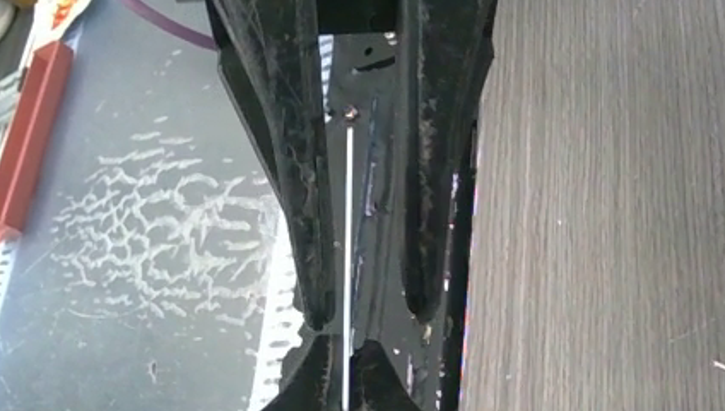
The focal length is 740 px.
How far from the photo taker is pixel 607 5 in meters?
0.383

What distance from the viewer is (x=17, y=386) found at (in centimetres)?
58.2

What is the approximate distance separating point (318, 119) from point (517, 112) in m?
0.277

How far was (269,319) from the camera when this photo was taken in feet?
1.428

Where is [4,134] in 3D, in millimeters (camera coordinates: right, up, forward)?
(-377, 74, 782)

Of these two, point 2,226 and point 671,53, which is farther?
point 2,226

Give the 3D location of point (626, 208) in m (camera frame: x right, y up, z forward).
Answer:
(0.118, -0.002, 0.330)

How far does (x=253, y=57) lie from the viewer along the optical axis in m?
0.128

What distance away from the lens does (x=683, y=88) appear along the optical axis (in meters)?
0.338

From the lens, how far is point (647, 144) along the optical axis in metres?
0.337

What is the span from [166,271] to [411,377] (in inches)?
8.99

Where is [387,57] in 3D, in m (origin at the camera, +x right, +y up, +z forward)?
(0.015, 0.089, 0.459)

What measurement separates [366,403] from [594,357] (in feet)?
0.758

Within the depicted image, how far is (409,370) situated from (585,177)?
126 mm

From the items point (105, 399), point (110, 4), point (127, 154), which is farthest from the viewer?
point (110, 4)

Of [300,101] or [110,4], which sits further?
[110,4]

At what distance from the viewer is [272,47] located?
12.7cm

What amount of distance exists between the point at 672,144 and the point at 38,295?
0.512 m

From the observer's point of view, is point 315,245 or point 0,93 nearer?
point 315,245

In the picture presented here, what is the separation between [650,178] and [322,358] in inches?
9.66

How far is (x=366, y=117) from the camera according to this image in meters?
0.452

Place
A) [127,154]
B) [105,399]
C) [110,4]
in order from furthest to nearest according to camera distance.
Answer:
[110,4]
[127,154]
[105,399]

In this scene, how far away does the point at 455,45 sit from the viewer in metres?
0.129
